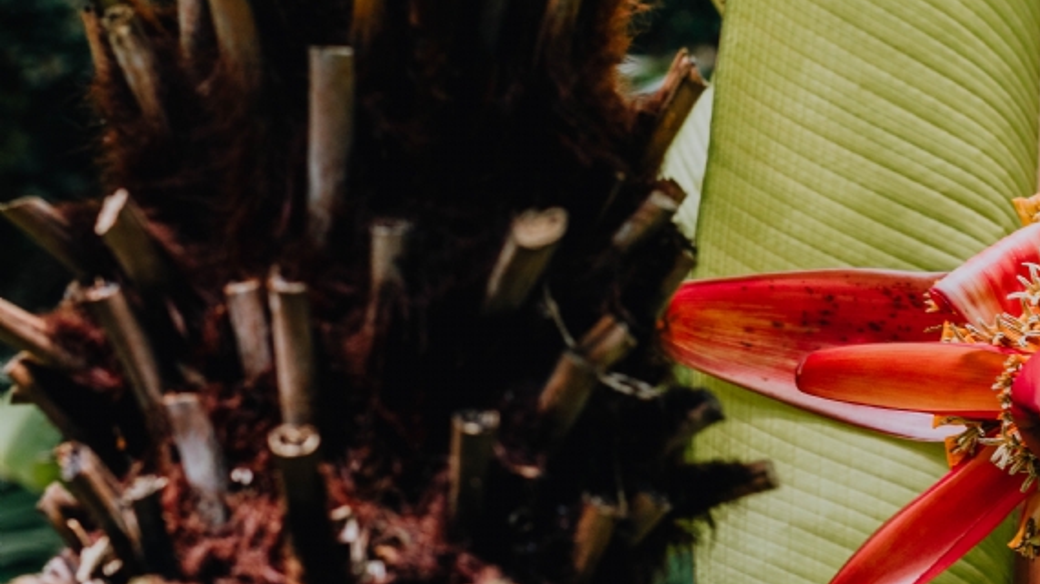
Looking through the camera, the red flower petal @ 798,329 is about 0.83m away.
